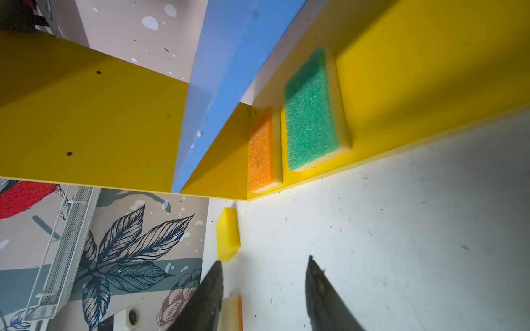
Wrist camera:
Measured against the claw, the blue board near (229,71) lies left.
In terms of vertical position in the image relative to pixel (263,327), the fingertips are further up.
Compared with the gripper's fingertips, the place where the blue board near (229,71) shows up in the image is higher.
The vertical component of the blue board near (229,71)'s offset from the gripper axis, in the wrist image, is 3 inches up.
